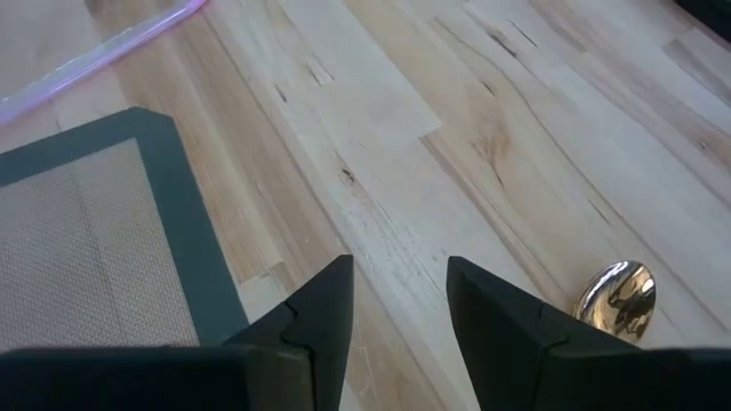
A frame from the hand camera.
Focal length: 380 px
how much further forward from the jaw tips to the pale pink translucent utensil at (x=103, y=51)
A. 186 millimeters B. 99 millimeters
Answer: A
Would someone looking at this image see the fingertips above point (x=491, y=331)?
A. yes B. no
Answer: A
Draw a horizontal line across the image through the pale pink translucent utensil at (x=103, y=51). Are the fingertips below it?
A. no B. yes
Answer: B
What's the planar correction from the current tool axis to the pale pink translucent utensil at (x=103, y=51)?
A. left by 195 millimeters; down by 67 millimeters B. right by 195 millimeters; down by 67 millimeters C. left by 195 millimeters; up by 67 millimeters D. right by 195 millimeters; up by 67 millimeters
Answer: C
